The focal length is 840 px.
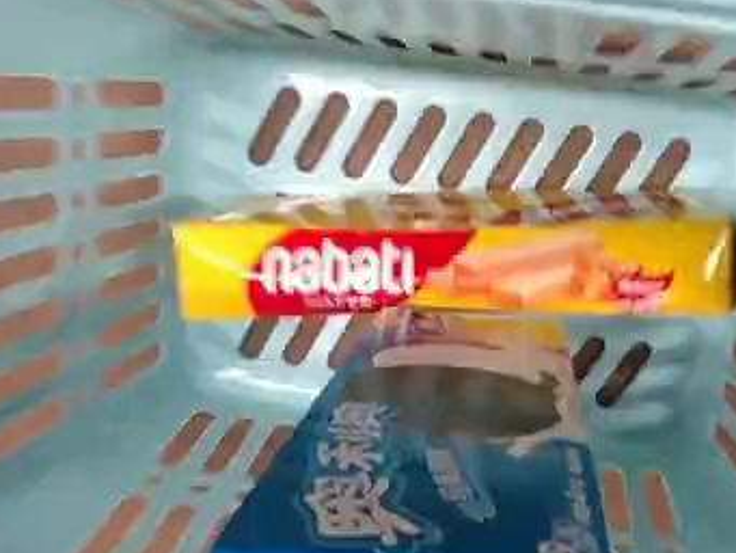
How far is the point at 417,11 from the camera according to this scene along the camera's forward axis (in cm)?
24.6

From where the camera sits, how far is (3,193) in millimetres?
285

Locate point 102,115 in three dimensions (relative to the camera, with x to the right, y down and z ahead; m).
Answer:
(-0.098, -0.059, 0.333)

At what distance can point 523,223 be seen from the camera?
0.982 ft

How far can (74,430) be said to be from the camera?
1.102ft

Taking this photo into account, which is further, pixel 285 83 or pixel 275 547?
pixel 285 83

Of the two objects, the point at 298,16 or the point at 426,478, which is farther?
the point at 298,16

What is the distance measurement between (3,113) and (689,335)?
29.0cm

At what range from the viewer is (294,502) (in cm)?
12.6

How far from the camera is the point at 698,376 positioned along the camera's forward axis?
37.5 centimetres

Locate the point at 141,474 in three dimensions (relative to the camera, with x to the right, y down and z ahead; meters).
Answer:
(-0.091, 0.081, 0.348)

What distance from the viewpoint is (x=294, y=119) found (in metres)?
0.390

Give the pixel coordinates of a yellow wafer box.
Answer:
(450, 266)

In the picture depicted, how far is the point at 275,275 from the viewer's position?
0.308 metres

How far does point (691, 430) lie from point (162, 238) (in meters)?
0.258

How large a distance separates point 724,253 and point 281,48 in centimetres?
20.7

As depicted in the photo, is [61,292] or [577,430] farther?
[61,292]
